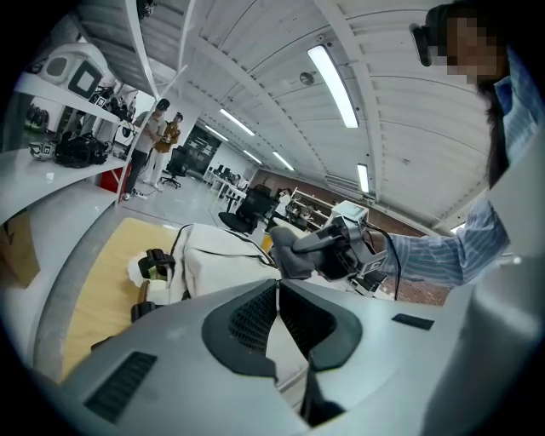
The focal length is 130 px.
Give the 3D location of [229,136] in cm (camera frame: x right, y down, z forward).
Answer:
(-185.1, -321.2, 446.1)

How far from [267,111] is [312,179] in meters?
2.896

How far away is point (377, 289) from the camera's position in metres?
2.569

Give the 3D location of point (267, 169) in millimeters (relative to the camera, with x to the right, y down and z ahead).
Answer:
(-371, -2167, 5544)

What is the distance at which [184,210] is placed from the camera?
222.9 centimetres

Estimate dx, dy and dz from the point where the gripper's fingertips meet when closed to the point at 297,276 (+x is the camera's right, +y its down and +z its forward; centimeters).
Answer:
(3.3, 5.8, 11.9)

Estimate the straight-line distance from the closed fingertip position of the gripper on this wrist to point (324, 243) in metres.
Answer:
0.159

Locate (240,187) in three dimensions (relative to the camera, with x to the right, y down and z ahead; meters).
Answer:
(-1.280, -1.070, 4.485)

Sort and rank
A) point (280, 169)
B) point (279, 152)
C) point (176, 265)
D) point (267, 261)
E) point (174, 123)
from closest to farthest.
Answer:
point (176, 265) < point (267, 261) < point (174, 123) < point (279, 152) < point (280, 169)

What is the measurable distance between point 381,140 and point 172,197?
172.89 inches

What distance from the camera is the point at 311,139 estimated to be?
9.948 feet

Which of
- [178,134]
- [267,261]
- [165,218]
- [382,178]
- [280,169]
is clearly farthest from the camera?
[280,169]

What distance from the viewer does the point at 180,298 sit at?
5.68 inches

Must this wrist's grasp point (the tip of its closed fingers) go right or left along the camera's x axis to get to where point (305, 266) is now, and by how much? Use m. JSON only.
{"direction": "right", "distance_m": 0.048}

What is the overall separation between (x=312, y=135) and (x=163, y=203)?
3.650 metres

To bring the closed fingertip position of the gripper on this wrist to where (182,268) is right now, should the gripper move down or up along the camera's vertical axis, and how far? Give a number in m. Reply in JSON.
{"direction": "down", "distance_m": 0.045}

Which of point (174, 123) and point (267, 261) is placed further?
point (174, 123)

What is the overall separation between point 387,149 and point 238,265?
2.997 meters

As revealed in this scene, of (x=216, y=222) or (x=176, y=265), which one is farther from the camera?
(x=216, y=222)

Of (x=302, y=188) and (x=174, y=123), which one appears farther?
(x=302, y=188)

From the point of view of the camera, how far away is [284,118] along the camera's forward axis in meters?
2.609

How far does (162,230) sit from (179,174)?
400.0cm

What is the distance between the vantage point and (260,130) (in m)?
3.820

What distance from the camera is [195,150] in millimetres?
4237

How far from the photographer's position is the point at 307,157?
405.9 cm

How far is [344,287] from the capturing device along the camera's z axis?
2.858 m

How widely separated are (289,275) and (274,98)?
3270 mm
